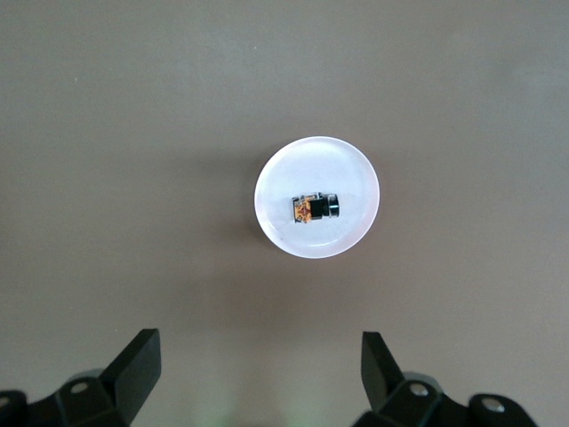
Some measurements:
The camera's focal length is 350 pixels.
> Is the plate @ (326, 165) sitting left or right of the fingertips?
Right.
> How far does the hand have to reach forward to get level with the plate?
36.0 cm.
